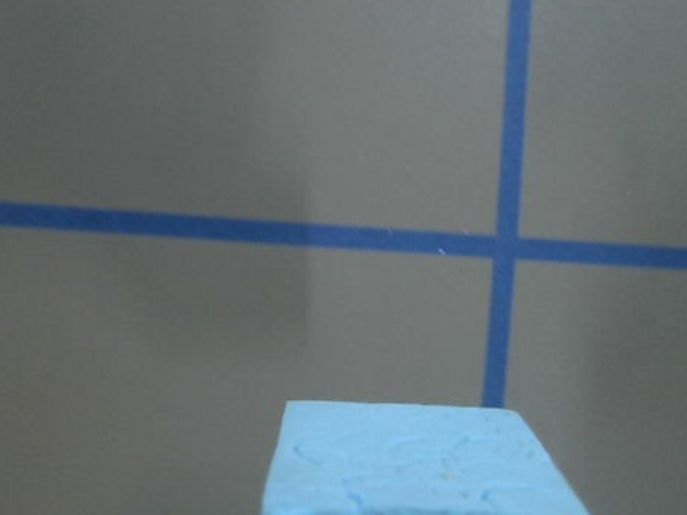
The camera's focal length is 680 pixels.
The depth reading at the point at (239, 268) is 28.7 cm.
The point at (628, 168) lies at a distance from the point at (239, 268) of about 17.6 cm.
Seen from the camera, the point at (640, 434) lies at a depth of 30.4 cm.
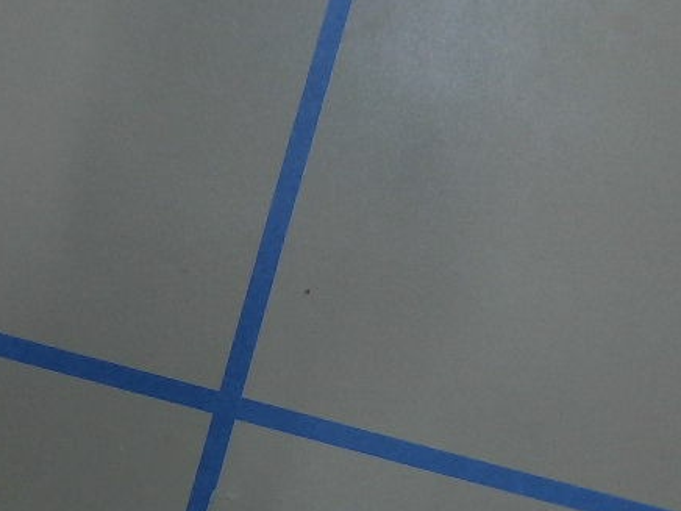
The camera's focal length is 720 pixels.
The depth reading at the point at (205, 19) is 31.2 cm.
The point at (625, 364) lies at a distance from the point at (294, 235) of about 15.4 cm.
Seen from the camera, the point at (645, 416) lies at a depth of 32.1 cm.
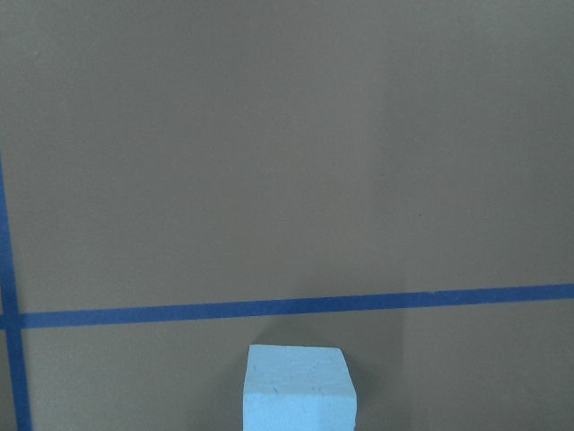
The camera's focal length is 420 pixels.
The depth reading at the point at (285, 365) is 24.1 cm.
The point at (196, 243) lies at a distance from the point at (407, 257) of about 13.4 cm.
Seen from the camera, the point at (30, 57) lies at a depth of 24.6 cm.
